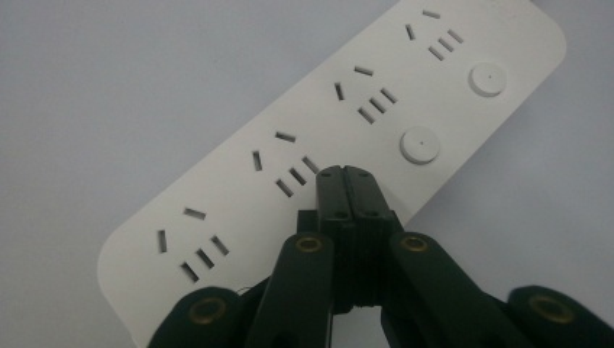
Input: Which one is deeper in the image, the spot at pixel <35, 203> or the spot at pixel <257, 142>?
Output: It would be the spot at pixel <35, 203>.
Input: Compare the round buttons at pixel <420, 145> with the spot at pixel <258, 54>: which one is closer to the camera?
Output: The round buttons at pixel <420, 145> are closer.
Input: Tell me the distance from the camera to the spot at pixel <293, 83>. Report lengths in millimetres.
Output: About 156mm from the camera.
